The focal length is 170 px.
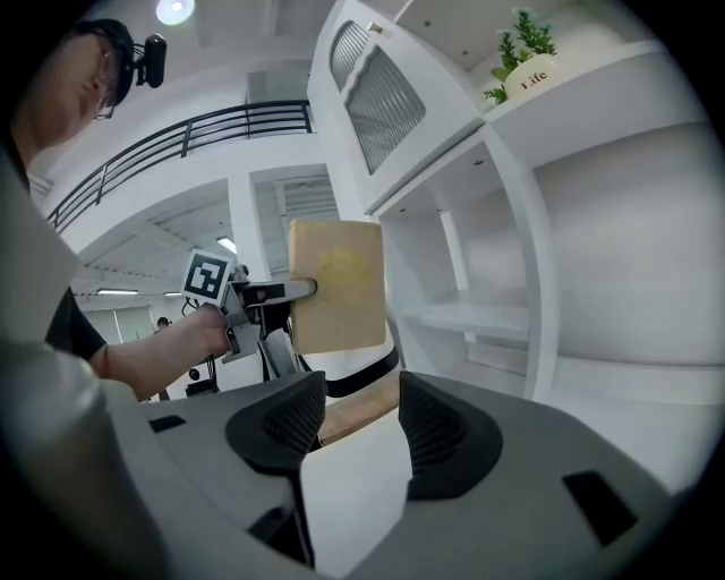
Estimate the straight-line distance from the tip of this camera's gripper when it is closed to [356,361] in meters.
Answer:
0.78

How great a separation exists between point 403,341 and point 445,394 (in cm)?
33.8

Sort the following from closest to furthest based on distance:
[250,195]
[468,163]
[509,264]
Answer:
1. [468,163]
2. [509,264]
3. [250,195]

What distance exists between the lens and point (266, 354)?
114.5cm

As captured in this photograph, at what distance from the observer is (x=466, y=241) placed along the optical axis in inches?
17.70

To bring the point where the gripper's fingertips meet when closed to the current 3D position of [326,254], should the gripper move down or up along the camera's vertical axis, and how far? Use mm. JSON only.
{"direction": "up", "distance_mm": 106}

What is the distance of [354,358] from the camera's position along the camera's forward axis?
0.81 metres

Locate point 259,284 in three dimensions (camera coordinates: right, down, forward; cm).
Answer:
(-14.2, -0.3, 21.6)

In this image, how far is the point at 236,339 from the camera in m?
0.20

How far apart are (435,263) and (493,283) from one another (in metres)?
0.17

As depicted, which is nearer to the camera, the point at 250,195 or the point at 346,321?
the point at 346,321

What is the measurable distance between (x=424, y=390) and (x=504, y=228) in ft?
1.46

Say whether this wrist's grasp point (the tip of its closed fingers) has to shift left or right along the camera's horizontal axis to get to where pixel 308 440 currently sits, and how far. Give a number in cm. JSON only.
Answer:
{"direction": "left", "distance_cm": 2.3}

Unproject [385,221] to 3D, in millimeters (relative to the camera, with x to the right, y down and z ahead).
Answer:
(52, -149, 371)

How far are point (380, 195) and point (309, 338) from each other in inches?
11.63

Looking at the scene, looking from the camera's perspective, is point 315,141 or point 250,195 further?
point 315,141

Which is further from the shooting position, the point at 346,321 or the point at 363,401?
the point at 363,401

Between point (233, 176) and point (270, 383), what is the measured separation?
1957 mm

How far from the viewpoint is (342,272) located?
0.910ft

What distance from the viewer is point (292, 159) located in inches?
56.14

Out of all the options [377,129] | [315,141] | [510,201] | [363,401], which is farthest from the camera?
[315,141]

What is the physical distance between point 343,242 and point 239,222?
1.51 m

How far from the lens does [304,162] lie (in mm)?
1472

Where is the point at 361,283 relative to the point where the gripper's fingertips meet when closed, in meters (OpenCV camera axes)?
(0.006, -0.059, 0.181)

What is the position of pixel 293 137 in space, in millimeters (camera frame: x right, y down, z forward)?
(-739, -1613, 1421)

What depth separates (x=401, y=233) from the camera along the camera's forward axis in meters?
0.39

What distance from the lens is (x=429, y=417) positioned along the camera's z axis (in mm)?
67
